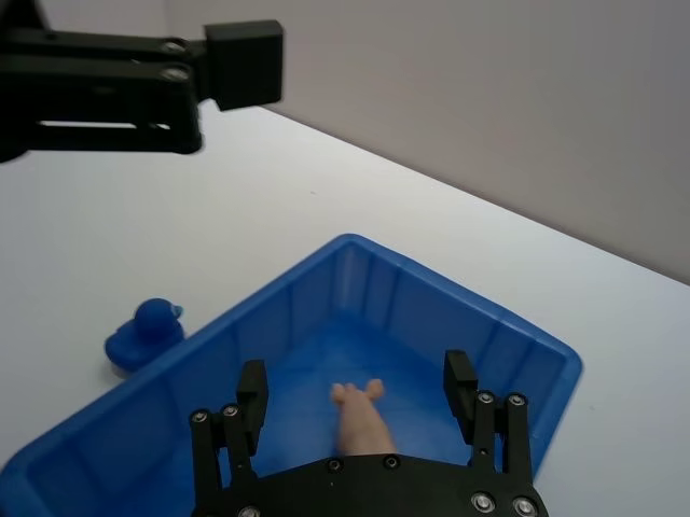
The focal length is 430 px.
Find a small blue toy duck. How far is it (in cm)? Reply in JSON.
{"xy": [146, 333], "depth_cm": 28.0}
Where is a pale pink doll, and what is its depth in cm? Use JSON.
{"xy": [361, 418], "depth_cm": 22.6}
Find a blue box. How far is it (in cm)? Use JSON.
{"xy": [431, 307], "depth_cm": 29.3}
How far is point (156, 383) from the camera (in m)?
0.216
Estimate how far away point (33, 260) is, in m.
0.377
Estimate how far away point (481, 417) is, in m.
0.144
